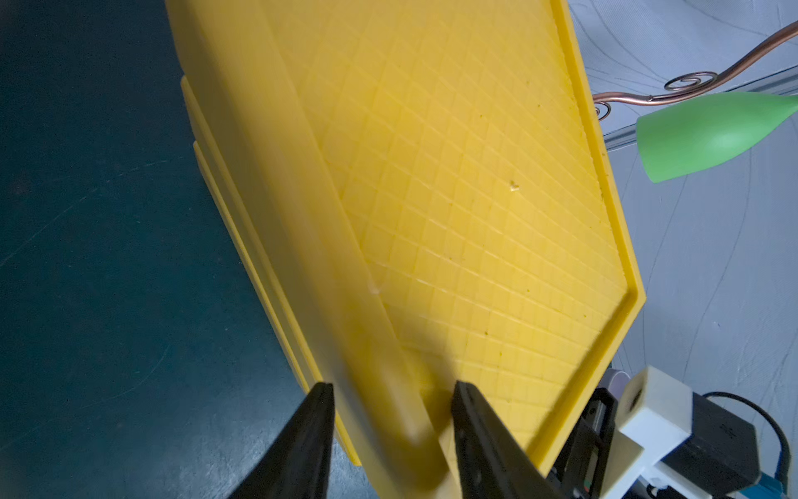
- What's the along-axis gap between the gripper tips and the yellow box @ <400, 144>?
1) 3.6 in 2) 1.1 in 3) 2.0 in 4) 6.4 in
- 2
